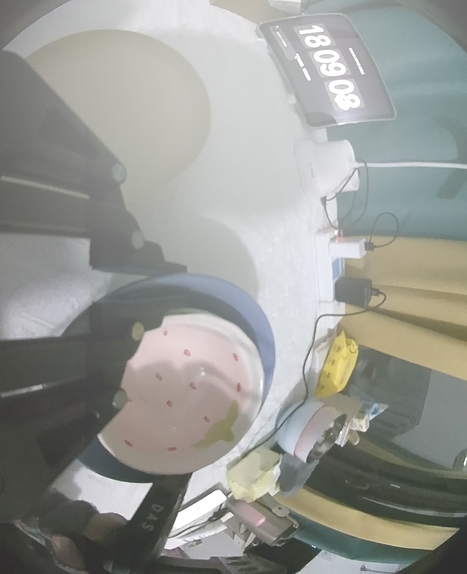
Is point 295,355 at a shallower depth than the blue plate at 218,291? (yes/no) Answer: no
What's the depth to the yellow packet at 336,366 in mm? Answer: 385 millimetres
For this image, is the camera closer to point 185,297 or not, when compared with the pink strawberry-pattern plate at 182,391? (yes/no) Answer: yes
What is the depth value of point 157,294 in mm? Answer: 111 millimetres
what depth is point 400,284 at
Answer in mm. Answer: 309 millimetres
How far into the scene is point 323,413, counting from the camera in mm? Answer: 310 millimetres
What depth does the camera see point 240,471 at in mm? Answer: 272 millimetres
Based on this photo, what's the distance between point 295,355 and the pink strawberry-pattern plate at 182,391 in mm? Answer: 252 millimetres
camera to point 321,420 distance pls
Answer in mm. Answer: 296 millimetres
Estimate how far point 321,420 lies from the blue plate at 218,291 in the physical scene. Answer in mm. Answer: 315 millimetres
